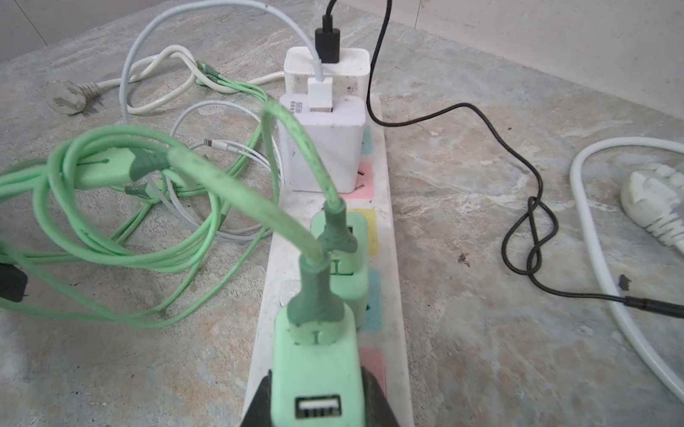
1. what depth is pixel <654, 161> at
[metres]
About 0.271 metres
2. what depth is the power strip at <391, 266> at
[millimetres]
About 165 millimetres
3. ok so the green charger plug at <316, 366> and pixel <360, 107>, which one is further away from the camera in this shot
Pixel <360, 107>
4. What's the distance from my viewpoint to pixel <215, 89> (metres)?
About 0.323 metres
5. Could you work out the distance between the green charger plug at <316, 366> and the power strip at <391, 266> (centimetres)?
About 9.5 centimetres
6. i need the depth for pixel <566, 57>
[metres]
About 0.367 metres
